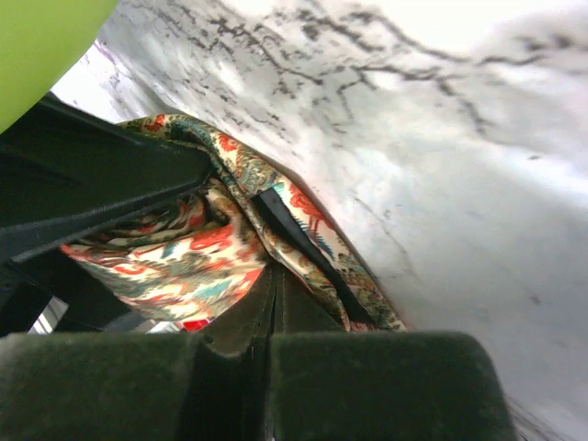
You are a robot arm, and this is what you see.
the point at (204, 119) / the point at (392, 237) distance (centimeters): 7.4
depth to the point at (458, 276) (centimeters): 6.8
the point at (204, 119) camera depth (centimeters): 11.8
